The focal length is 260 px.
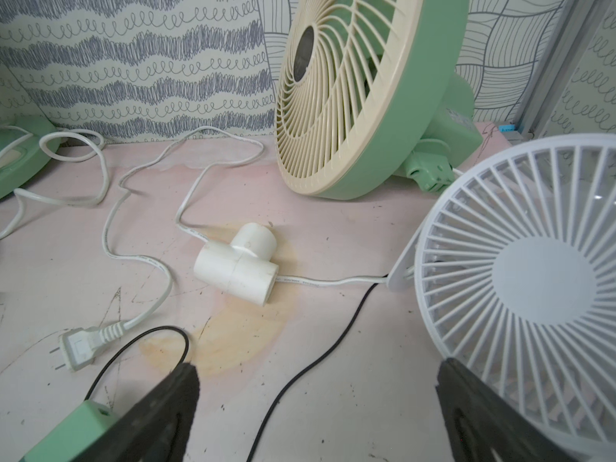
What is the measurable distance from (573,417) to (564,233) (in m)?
0.070

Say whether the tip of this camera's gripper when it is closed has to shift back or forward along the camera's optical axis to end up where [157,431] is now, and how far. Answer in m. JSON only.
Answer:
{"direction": "back", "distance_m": 0.020}

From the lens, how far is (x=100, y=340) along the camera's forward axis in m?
0.196

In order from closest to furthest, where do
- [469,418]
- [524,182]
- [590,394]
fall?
[469,418]
[590,394]
[524,182]

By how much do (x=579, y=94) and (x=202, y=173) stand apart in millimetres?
478

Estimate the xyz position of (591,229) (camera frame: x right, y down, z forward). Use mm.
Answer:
(118, -1, 104)

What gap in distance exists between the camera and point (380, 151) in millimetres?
184

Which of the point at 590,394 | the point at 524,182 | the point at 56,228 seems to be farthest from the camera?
the point at 56,228

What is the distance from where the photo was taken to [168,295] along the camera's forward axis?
0.749ft

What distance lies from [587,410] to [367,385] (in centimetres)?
10.7

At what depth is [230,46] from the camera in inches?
14.14

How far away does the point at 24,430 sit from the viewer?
7.13 inches

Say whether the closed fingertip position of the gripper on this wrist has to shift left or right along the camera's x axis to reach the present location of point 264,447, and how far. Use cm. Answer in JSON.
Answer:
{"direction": "left", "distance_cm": 2.9}

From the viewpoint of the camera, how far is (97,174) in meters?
0.381

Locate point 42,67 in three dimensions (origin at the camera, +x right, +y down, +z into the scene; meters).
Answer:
(-0.399, -0.229, 0.396)

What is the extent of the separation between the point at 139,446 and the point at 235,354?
0.436 feet

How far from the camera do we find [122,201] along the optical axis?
1.081ft

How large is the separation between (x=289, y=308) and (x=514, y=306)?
0.150 metres

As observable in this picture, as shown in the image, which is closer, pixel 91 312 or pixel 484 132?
pixel 91 312

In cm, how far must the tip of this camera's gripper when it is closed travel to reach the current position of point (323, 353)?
10.1

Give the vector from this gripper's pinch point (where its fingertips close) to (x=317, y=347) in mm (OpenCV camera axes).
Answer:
(4, 31, 98)

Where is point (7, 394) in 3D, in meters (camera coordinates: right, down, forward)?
(-0.220, 0.112, 0.197)

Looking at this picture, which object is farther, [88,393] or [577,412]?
[88,393]

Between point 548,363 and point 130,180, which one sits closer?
point 548,363

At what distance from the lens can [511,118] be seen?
1.302 ft

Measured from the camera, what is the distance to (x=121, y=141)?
46.9 cm

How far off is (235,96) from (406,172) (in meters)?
0.307
